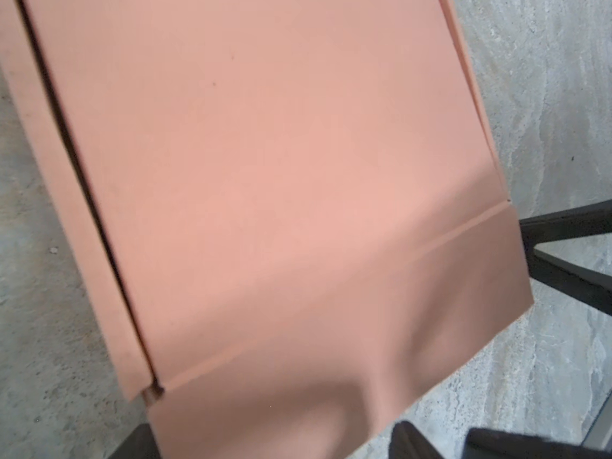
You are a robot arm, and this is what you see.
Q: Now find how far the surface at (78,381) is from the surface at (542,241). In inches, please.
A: It's about 7.0 inches.
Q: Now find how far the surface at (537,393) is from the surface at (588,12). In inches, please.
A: It's about 11.3 inches.
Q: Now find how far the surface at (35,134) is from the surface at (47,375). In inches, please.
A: It's about 2.7 inches.
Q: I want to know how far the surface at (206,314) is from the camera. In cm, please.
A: It's 8.4 centimeters away.
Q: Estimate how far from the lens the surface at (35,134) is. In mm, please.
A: It's roughly 72 millimeters from the lens.
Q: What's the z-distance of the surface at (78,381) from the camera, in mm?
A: About 104 millimeters from the camera.
